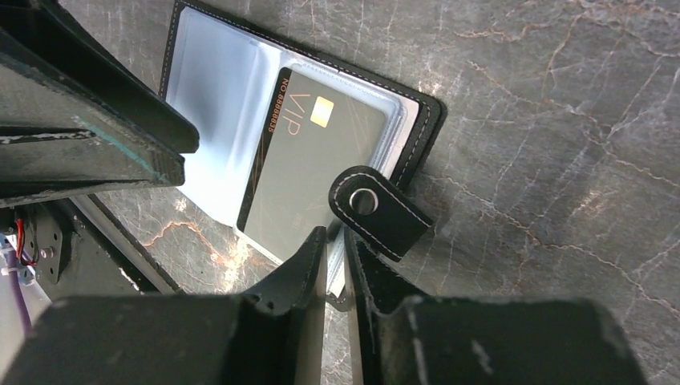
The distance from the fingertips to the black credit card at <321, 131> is 4.4 centimetres.
